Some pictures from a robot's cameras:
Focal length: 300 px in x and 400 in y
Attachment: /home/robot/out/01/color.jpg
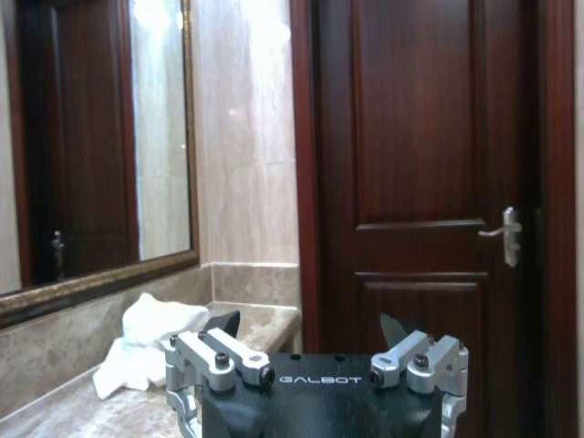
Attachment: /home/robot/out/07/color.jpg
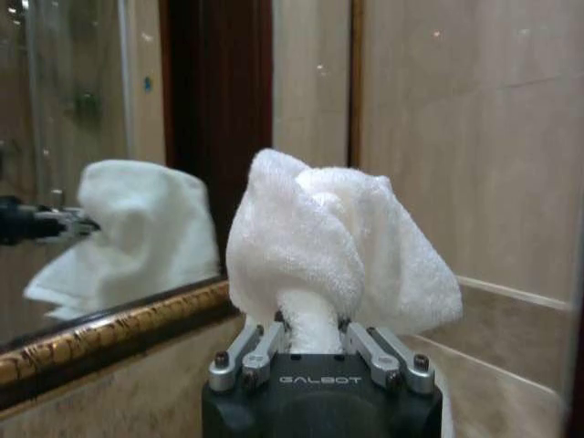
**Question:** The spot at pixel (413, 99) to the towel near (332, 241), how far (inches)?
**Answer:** 23.3 inches

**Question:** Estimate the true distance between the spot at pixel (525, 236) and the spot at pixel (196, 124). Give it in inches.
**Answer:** 50.4 inches

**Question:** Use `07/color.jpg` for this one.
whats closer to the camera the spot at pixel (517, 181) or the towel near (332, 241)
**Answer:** the towel near (332, 241)

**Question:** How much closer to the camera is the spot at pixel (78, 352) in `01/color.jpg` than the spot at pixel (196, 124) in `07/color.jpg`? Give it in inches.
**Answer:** 27.4 inches

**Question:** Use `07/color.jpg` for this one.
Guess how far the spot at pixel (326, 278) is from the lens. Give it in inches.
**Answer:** 7.6 inches

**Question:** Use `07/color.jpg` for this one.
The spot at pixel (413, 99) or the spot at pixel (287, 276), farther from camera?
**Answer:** the spot at pixel (413, 99)

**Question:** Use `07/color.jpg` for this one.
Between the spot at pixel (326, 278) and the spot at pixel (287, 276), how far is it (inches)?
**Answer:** 1.0 inches

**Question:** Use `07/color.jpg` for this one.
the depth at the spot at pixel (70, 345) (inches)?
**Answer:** 12.1 inches

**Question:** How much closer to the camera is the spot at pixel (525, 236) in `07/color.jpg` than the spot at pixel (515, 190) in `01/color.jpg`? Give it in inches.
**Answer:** 17.3 inches

